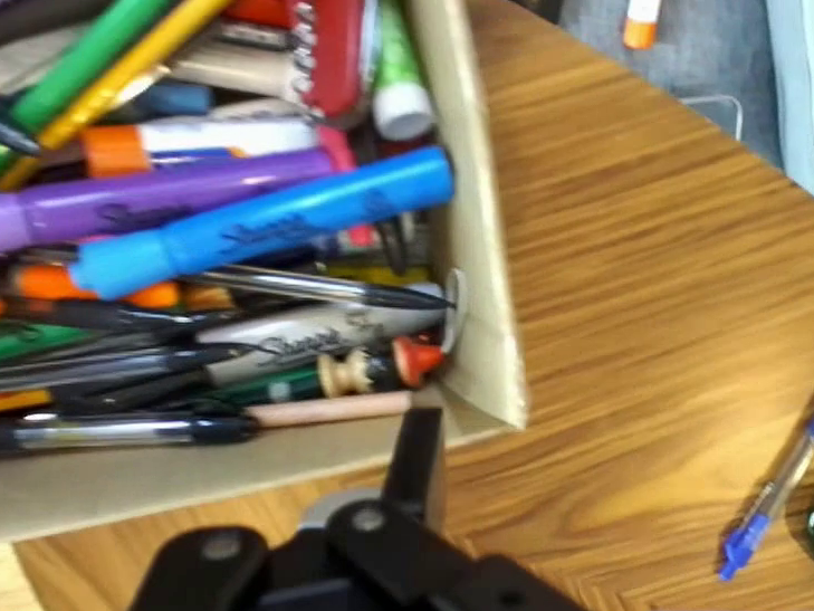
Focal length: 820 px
### If this photo were mirrored horizontally, which would appear on the left, the purple marker located at column 117, row 200 or the blue marker located at column 275, row 218?
The blue marker

### Is the purple marker located at column 117, row 200's center x pixel coordinate less than the blue marker located at column 275, row 218's?
Yes

